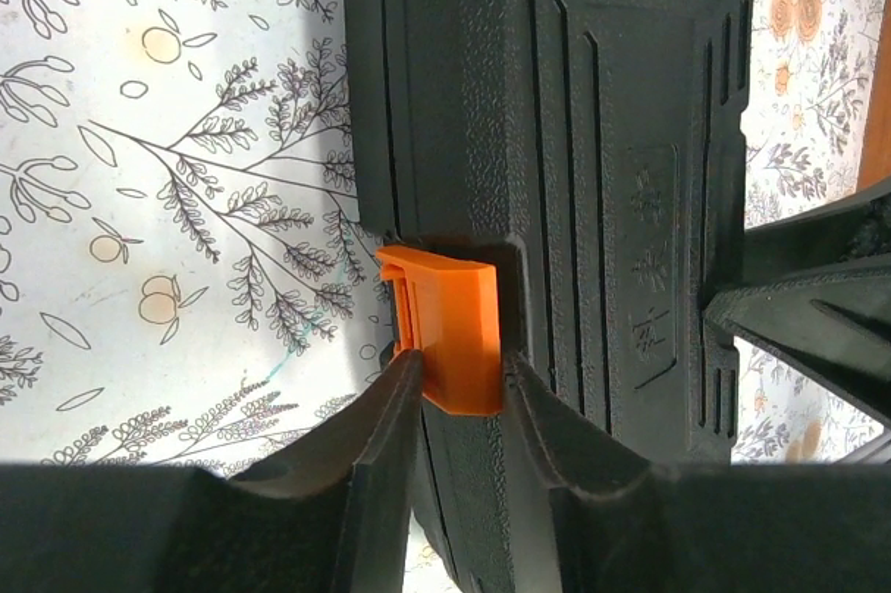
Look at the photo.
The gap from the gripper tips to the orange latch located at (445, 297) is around 2.2 centimeters.
